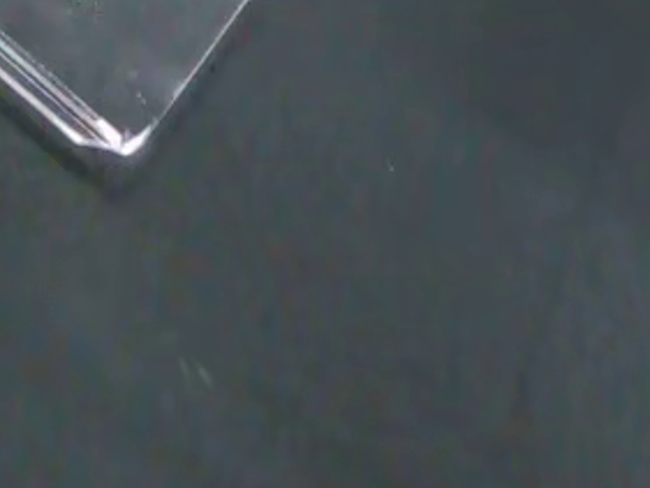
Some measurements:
How far is the spot at pixel (5, 49) to the spot at pixel (186, 5)? Measure in metres.
=> About 0.061 m apart.
Tell me by how much the spot at pixel (542, 375) is farther from the camera than the spot at pixel (5, 49). Measure in metres.
=> I'd say 0.073 m.
From the camera's viewpoint, is the spot at pixel (42, 327) closer in than the spot at pixel (186, 5)? (Y/N)
=> Y
Need depth of the spot at pixel (197, 352) from the camera. Measure in metres.
=> Depth: 0.372 m.
distance from camera to the spot at pixel (329, 412)? Measure in metres.
=> It's about 0.390 m away.
